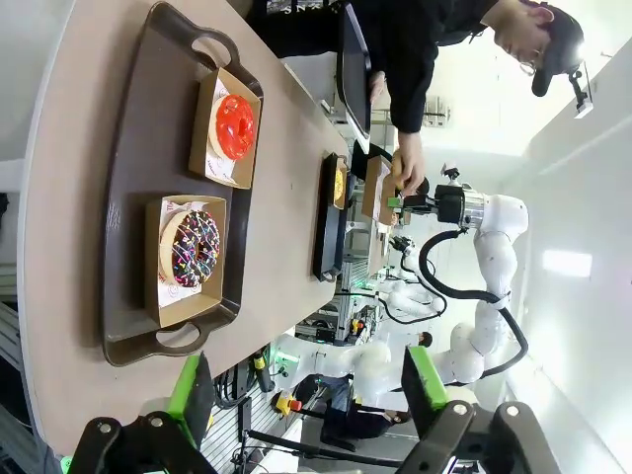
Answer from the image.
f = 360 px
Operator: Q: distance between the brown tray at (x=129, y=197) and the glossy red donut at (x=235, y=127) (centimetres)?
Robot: The Euclidean distance from the brown tray at (x=129, y=197) to the glossy red donut at (x=235, y=127) measures 18.4 cm.
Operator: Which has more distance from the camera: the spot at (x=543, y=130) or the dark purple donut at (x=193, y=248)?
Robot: In terms of distance to the camera, between the dark purple donut at (x=193, y=248) and the spot at (x=543, y=130) the larger belongs to the spot at (x=543, y=130).
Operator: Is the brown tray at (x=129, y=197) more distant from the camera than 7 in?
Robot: yes
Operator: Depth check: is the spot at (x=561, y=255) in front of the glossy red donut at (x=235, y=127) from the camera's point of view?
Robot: no
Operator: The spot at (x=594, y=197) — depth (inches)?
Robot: The spot at (x=594, y=197) is at a depth of 85.4 in.
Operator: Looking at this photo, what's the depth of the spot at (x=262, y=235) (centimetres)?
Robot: The spot at (x=262, y=235) appears at a camera distance of 67.7 cm.
